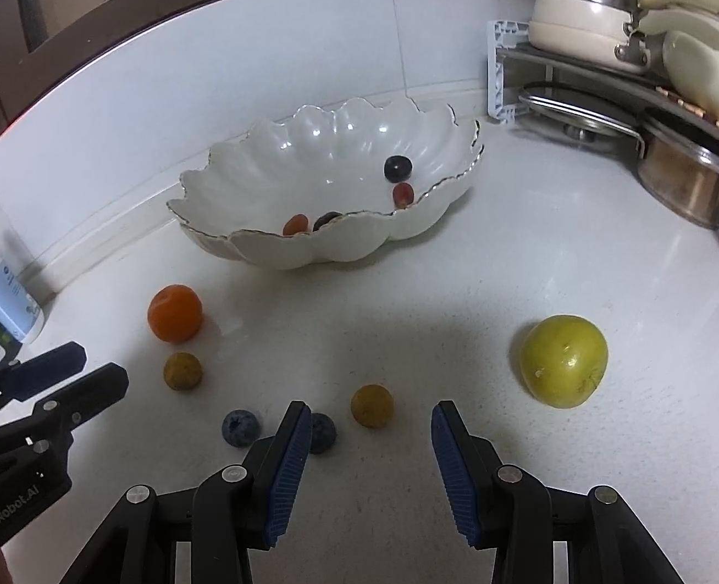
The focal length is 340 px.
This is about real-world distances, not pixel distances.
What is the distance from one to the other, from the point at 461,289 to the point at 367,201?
0.132 m

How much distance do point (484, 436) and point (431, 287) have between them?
0.362 feet

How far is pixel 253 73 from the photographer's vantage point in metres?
0.332

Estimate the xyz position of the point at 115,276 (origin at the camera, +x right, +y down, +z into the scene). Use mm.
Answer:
(-295, -26, 332)

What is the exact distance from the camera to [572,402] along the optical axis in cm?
13.5

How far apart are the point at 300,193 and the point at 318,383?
22.2 cm

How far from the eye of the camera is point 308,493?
0.490ft

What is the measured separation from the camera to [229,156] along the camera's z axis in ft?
1.124

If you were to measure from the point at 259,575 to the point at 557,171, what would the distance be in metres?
0.449

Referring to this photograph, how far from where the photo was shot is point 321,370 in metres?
0.201

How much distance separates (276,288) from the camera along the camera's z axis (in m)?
0.259

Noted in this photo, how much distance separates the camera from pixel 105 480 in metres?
0.160

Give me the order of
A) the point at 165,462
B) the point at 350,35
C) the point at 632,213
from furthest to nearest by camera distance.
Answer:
the point at 350,35
the point at 632,213
the point at 165,462

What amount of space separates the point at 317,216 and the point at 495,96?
0.324m

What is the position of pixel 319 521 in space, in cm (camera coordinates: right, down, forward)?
(-2.1, 11.2, 13.8)

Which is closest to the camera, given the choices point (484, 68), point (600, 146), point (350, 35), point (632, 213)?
point (632, 213)

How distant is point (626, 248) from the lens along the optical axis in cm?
23.0

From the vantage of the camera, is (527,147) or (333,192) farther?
(527,147)

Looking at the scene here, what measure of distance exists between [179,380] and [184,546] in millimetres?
107

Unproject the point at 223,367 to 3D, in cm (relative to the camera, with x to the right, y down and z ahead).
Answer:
(-9.3, 5.0, 21.4)

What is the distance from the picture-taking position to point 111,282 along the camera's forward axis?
32.4 cm

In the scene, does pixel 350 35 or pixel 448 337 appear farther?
pixel 350 35

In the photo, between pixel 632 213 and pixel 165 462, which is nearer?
pixel 165 462
